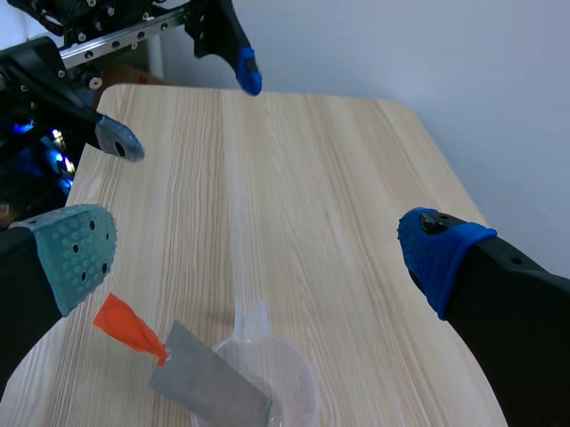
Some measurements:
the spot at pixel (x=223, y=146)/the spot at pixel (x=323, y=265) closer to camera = The spot at pixel (x=323, y=265)
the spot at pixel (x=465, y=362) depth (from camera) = 15.0 inches
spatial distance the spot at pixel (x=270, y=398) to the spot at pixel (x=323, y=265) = 6.6 inches
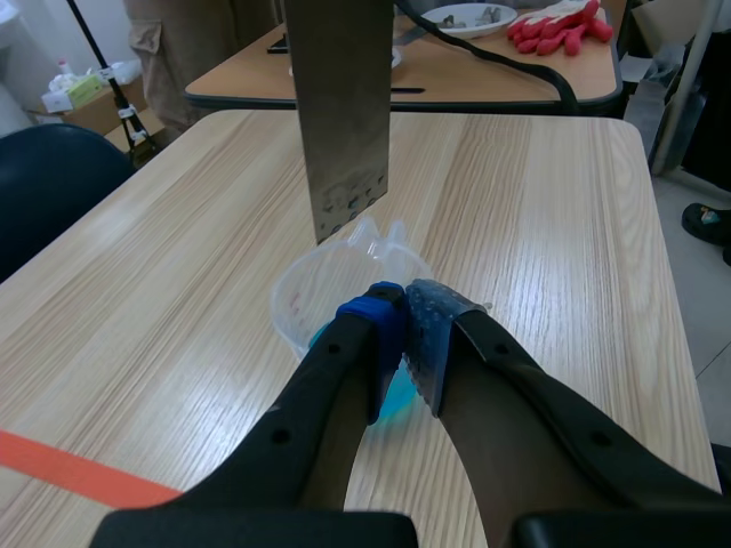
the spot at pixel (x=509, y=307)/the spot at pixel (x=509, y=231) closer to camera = The spot at pixel (x=509, y=307)
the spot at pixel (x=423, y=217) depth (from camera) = 17.2 inches
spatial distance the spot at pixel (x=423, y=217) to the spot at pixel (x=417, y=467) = 9.7 inches
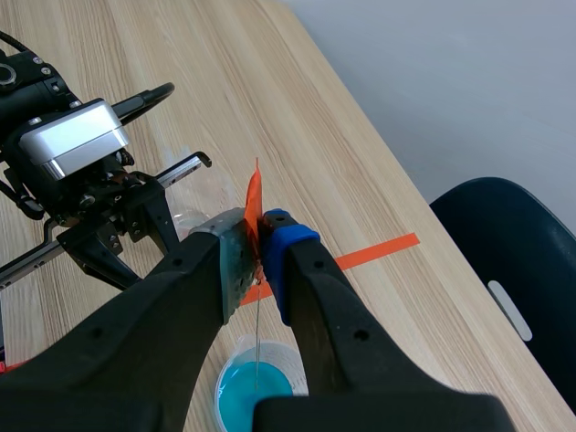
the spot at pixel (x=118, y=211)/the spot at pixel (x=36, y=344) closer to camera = The spot at pixel (x=118, y=211)
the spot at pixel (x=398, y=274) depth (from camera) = 20.3 inches
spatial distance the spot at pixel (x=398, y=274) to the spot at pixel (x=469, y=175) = 31.1 inches
